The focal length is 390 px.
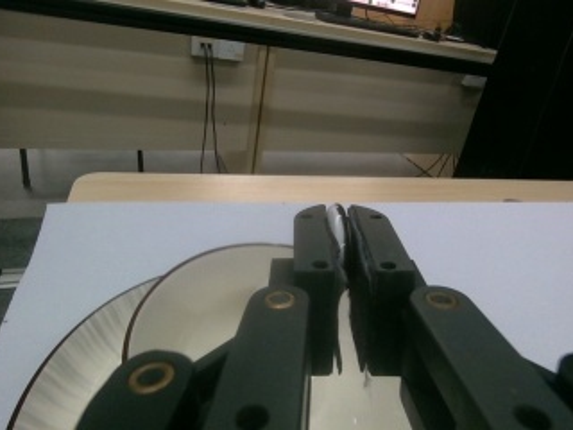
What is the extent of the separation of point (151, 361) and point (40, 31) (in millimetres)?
1334

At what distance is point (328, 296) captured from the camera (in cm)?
8.0

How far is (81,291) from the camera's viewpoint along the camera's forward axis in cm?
25.0

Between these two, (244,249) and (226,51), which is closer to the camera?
(244,249)

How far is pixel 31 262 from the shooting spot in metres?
0.27

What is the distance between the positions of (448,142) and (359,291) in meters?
1.90

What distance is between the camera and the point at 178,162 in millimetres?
1504

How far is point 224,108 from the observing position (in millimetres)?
1370

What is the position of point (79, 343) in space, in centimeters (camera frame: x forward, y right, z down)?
(18.3, -9.6, 6.0)

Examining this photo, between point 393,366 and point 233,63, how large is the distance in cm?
135.1

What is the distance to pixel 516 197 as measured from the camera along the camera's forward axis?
0.54m

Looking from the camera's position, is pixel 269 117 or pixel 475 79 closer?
pixel 269 117

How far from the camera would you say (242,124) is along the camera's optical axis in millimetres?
1427

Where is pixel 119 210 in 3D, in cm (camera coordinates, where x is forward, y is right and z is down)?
(32.9, -13.9, -0.4)

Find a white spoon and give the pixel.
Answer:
[333, 215]

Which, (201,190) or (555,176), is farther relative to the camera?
(555,176)

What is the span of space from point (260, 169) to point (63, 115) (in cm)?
72.7

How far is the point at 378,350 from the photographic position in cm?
8.0
